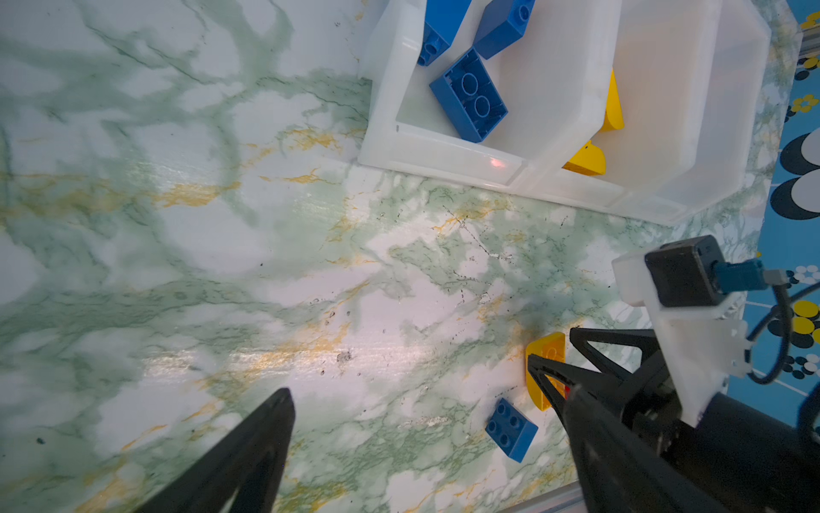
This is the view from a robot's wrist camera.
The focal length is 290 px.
Operator: To come at the blue brick at pixel (505, 18) from its side facing the gripper, should you approach it from its right or left, in the camera's view?
Robot: left
Operator: Quick one, camera's view: which side of the blue brick at pixel (505, 18) is farther from the gripper, right or left?
Robot: right
